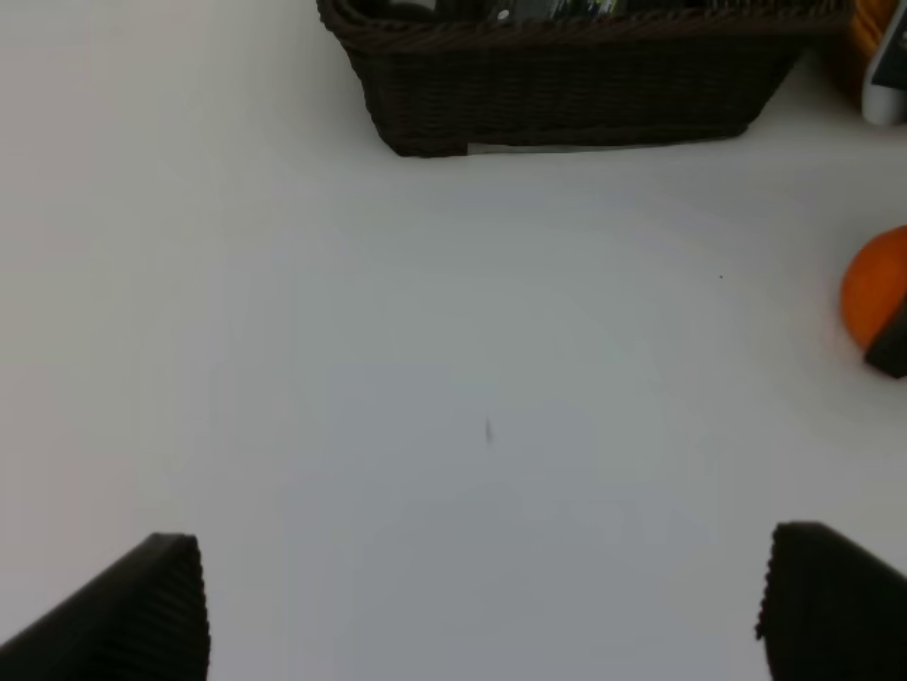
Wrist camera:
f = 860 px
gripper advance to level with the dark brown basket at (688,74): 42.0 centimeters.
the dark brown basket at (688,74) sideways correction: Right by 13.0 centimeters.
